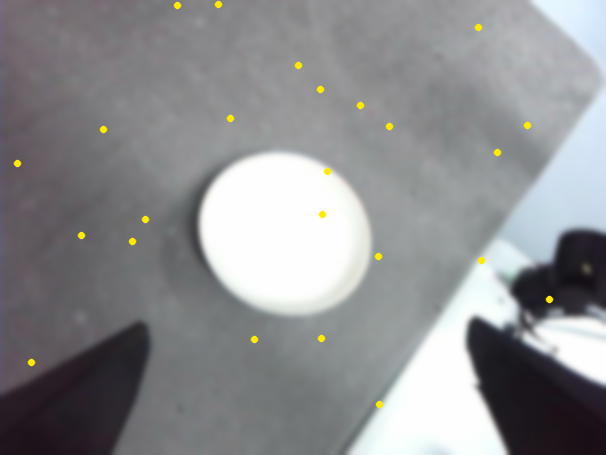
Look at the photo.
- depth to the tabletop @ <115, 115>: 52.0 centimetres
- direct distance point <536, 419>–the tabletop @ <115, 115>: 54.4 centimetres
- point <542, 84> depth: 74.4 centimetres
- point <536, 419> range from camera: 9.0 centimetres
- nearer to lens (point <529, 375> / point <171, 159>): point <529, 375>
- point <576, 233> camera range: 48.1 centimetres
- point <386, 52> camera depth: 67.5 centimetres
